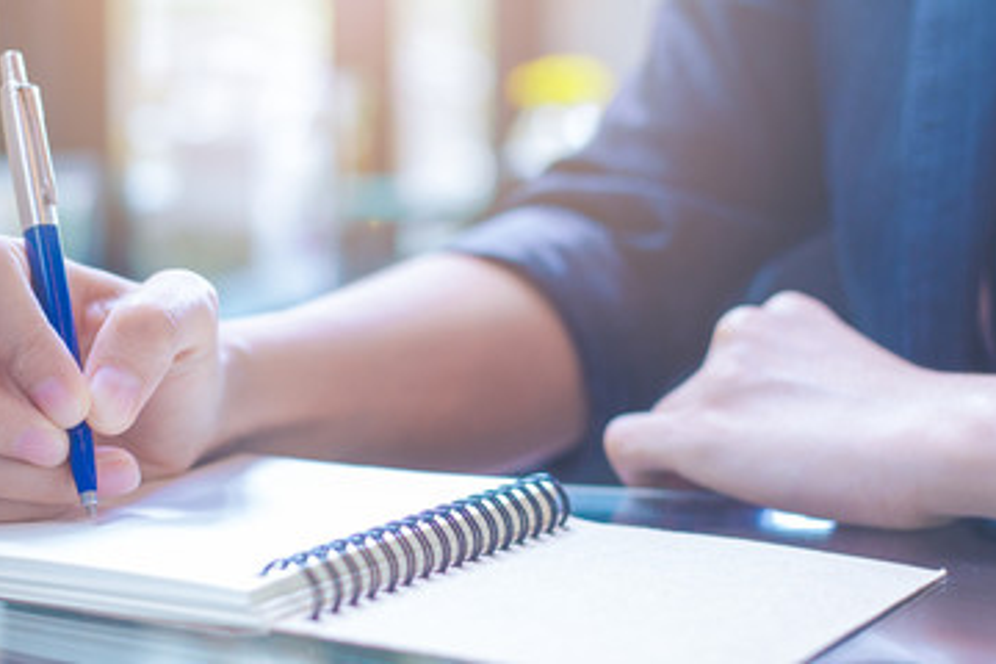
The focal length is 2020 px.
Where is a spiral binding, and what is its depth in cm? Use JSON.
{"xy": [419, 540], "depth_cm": 52.7}
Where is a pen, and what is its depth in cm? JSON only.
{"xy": [45, 239], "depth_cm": 59.0}
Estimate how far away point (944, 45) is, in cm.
76.4
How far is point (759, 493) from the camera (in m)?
0.651
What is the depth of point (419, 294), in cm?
79.3
